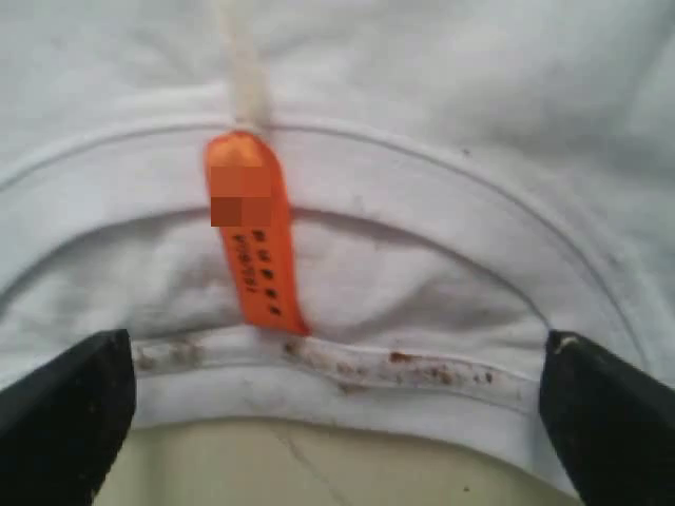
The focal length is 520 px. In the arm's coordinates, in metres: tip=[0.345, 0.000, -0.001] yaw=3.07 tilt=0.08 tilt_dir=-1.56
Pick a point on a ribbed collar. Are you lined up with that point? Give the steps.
Ribbed collar: pixel (347, 369)
Spot straight below the gripper: (342, 344)
Gap right in the picture ≈ 0.001 m
Gap up in the picture ≈ -0.007 m
Picture right, in the arm's axes = (cos(yaw), sin(yaw)) = (cos(3.07), sin(3.07)) = (-0.997, 0.072)
Picture up, in the arm's axes = (-sin(yaw), cos(yaw)) = (-0.072, -0.997)
Move = gap right * picture right + gap up * picture up = 0.001 * (-0.997, 0.072) + (-0.007) * (-0.072, -0.997) = (0.000, 0.007) m
Goal = tip + move = (0.345, 0.000) + (0.000, 0.007) = (0.345, 0.007) m
Distance to move = sqrt(0.000^2 + 0.007^2) = 0.007 m
Lined up (within 0.02 m)? 0.007 < 0.02, so yes
